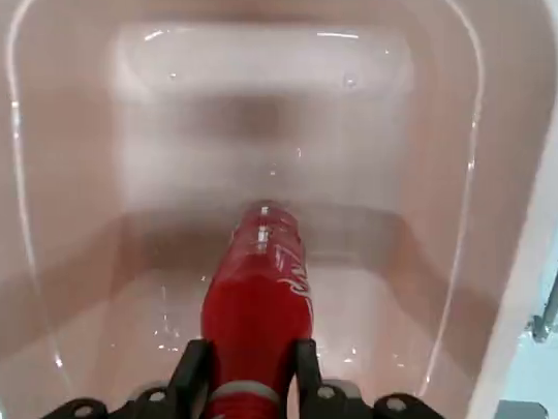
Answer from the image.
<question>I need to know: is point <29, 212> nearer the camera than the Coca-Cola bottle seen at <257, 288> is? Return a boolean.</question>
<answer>false</answer>
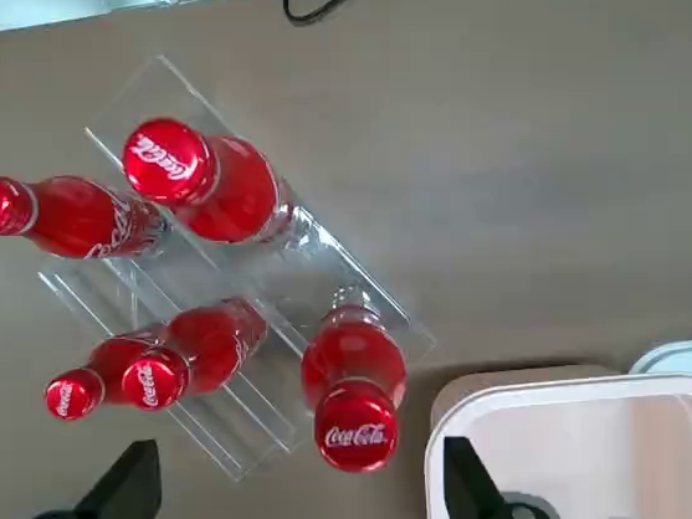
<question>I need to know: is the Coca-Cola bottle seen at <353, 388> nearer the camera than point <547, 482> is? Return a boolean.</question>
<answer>true</answer>
